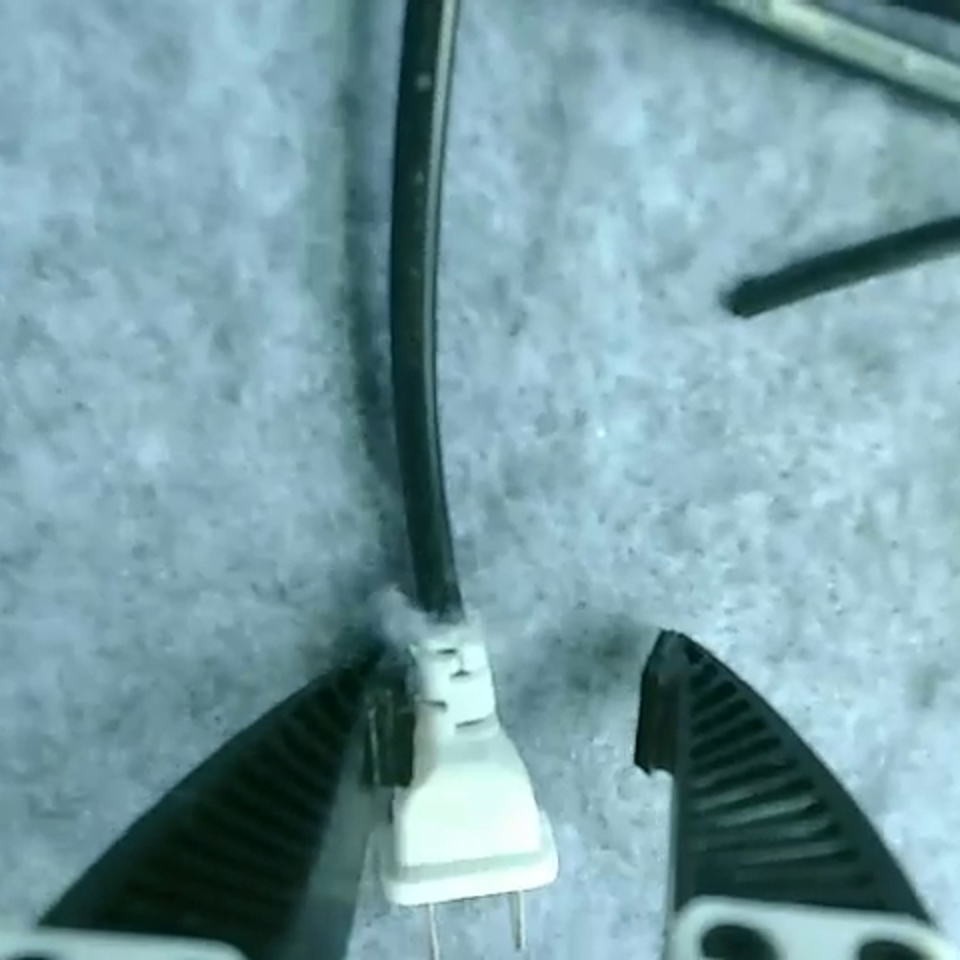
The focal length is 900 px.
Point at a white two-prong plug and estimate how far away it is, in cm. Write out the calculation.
Location: (471, 831)
Edges: (441, 626), (473, 896)
Span in the image = sqrt((473 - 441)**2 + (896 - 626)**2) = 272 px
Real span ~ 3.3 cm
Depth = focal length * real span / span in the image = 900 * 3.3 / 272 = 10.9 cm
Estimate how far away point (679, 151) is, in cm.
9.9
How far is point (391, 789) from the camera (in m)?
0.111
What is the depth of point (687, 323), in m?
0.107
